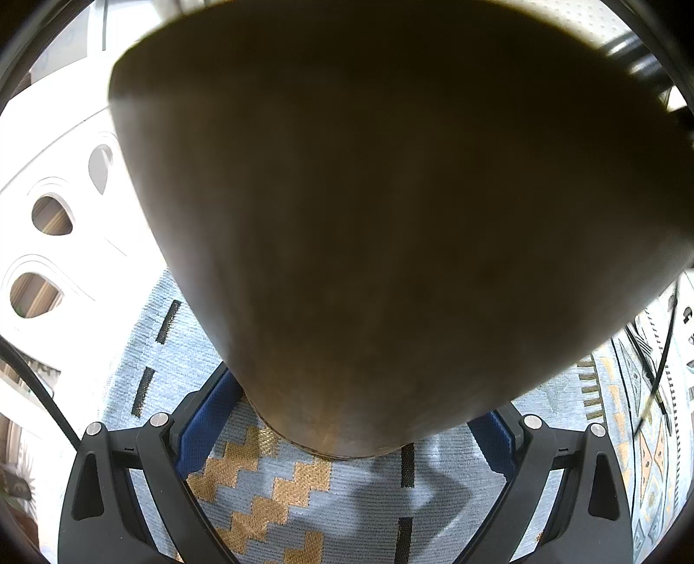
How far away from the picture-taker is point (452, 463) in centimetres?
9.6

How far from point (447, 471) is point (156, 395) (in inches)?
5.50

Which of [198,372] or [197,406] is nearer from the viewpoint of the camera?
[197,406]

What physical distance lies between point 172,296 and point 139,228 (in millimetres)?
143

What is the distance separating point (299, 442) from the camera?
0.09m

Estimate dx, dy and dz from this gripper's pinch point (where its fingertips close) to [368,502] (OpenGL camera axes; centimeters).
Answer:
(1.0, -5.4, 4.7)

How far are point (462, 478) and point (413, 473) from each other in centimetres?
2.6

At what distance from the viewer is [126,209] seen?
182 millimetres

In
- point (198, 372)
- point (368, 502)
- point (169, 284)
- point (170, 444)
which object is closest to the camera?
point (170, 444)

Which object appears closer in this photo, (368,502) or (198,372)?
(368,502)

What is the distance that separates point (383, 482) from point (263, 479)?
0.05 metres

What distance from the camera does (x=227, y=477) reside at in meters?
0.08

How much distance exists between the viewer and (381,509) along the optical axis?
3.22 inches

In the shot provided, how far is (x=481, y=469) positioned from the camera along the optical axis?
93mm

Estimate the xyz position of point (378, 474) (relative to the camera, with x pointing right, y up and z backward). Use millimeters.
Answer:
(15, -79, -92)

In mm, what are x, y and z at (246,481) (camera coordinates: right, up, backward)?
(-40, -79, -83)

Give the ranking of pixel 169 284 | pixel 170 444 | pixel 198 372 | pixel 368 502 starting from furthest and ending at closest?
pixel 169 284 → pixel 198 372 → pixel 368 502 → pixel 170 444

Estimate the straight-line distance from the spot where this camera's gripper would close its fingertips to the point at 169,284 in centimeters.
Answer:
10.8

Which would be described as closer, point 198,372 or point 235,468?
point 235,468

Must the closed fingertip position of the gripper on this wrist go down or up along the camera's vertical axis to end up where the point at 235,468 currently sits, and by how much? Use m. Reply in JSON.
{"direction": "down", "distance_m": 0.040}

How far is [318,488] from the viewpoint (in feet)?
0.28

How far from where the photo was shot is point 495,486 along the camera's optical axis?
0.286 feet

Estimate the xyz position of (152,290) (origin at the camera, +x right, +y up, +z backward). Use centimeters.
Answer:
(-11.1, -0.1, -12.5)

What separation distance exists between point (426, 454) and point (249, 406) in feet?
0.27

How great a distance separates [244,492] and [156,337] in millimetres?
87

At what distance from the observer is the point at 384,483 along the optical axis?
0.09 meters
